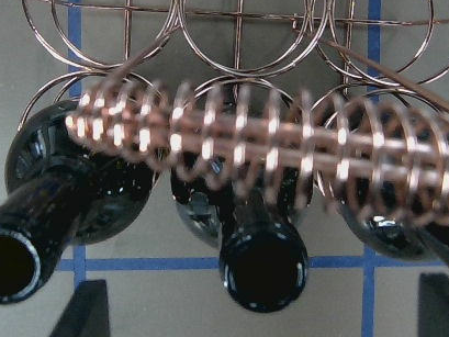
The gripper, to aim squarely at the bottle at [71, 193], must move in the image up.
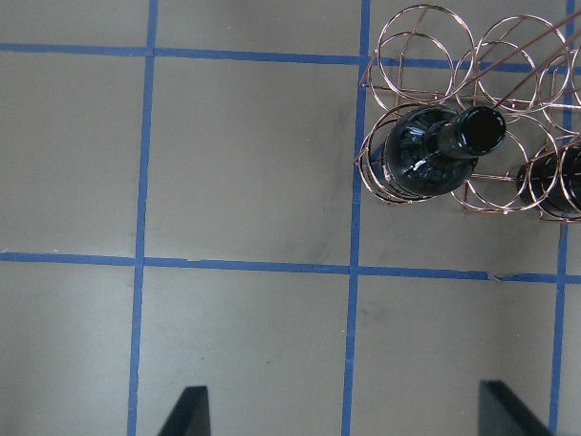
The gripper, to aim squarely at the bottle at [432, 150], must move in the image up.
